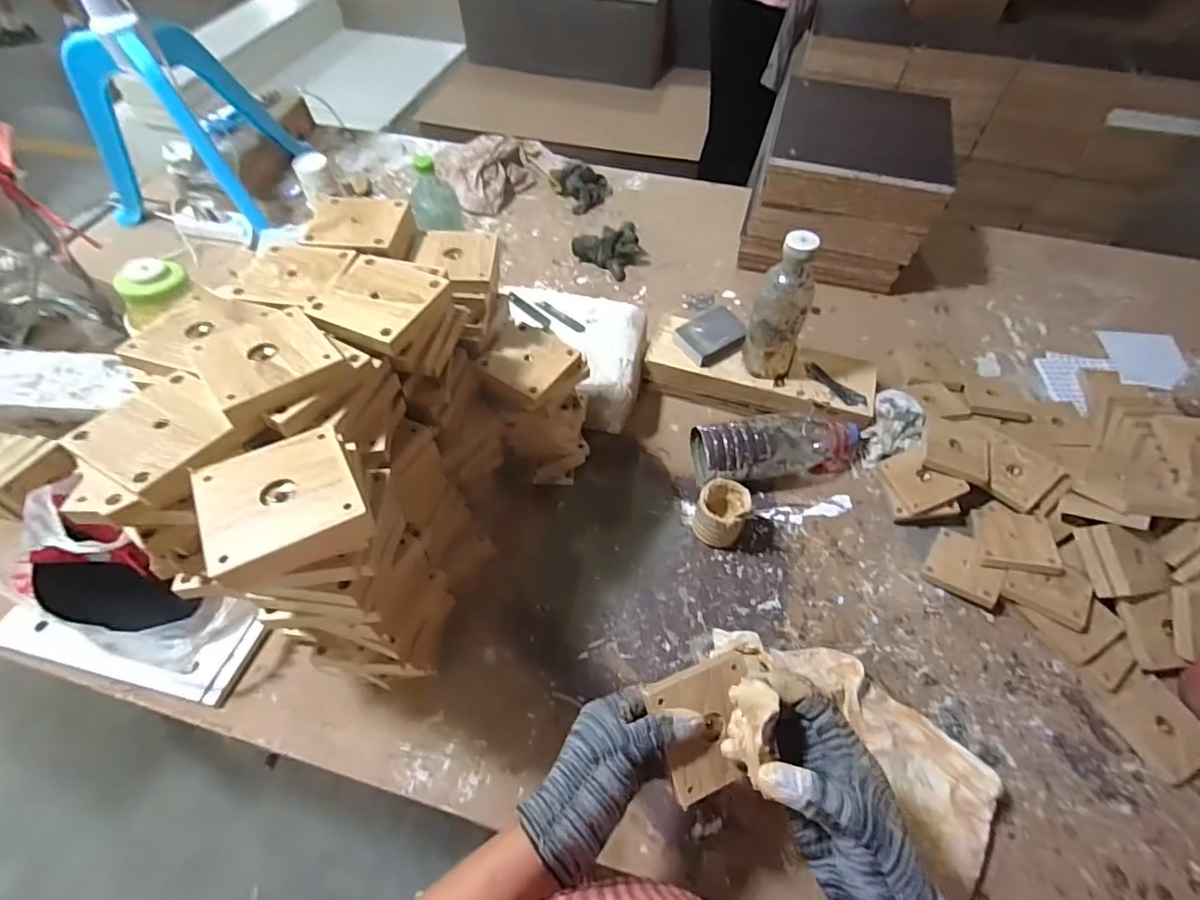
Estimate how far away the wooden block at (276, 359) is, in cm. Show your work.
Opposite edges: (214, 396), (324, 332)
Real size ≈ 9.0 cm
Size in pixels = √((324 - 214)² + (396 - 332)²) = 127 px
Focal length ≈ 540 px
Depth = focal length · real size / size in pixels = 540 · 9.0 / 127 = 38.3 cm
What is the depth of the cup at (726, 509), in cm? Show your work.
Opposite edges: (721, 477), (721, 549)
Real size ≈ 9.4 cm
Size in pixels = 549 - 477 = 72 px
Depth = focal length · real size / size in pixels = 540 · 9.4 / 72 = 70.5 cm
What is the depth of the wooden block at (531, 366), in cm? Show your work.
Opposite edges: (493, 338), (573, 392)
Real size ≈ 10.1 cm
Size in pixels = √((573 - 493)² + (392 - 338)²) = 97 px
Depth = focal length · real size / size in pixels = 540 · 10.1 / 97 = 56.2 cm
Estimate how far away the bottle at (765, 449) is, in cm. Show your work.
Opposite edges: (691, 458), (861, 436)
Real size ≈ 24.7 cm
Size in pixels = √((861 - 691)² + (458 - 436)²) = 171 px
Depth = focal length · real size / size in pixels = 540 · 24.7 / 171 = 78.0 cm
